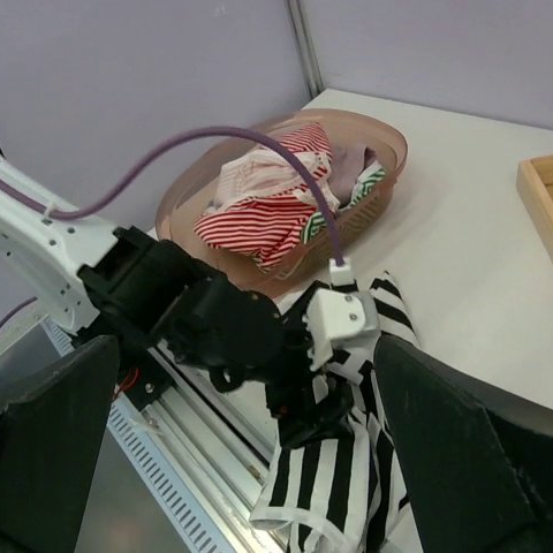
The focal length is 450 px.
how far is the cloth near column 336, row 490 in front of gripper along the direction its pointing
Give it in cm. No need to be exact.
Around 5 centimeters forward.

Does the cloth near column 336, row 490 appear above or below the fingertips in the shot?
In the shot, the cloth near column 336, row 490 is below the fingertips.

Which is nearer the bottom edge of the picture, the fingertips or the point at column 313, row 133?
The fingertips are closer to the bottom edge than the point at column 313, row 133.

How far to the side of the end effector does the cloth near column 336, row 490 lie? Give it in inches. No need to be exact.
Roughly 3 inches to the right for the cloth near column 336, row 490.

